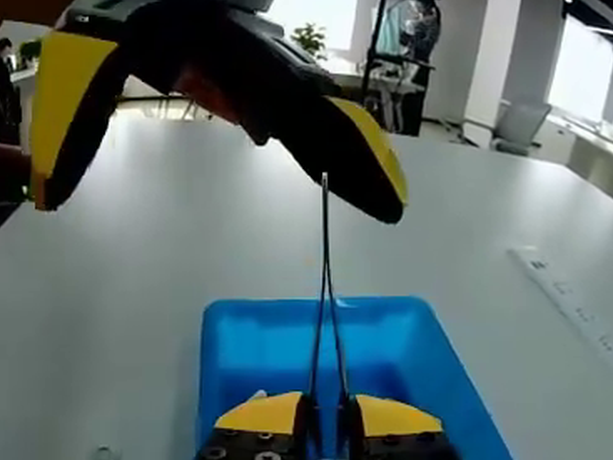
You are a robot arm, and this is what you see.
Input: Looking at this photo, is the point at (608, 81) or the point at (296, 435) farther from where the picture was taken?
Output: point at (608, 81)
Input: What's the camera depth reading for the point at (515, 238) (centimeters)? Just the number.
Output: 38.8
Input: Is the distance from the camera to the point at (186, 156) smaller than the distance from the camera to the point at (547, 268)?
Output: no
